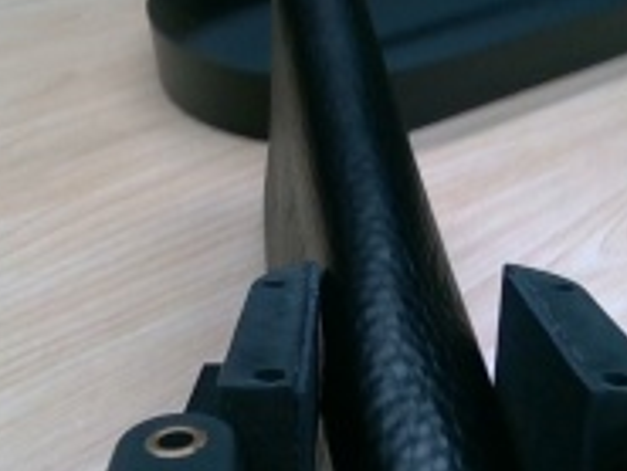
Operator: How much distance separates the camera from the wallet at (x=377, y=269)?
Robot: 10.4 cm
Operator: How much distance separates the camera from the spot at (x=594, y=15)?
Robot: 31.8 cm
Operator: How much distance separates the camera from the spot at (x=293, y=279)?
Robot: 10.0 cm
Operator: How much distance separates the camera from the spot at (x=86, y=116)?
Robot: 31.6 cm
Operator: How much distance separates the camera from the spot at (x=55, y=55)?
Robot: 36.0 cm
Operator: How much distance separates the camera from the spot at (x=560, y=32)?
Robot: 31.3 cm
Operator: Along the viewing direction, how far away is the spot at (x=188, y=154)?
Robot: 29.2 cm
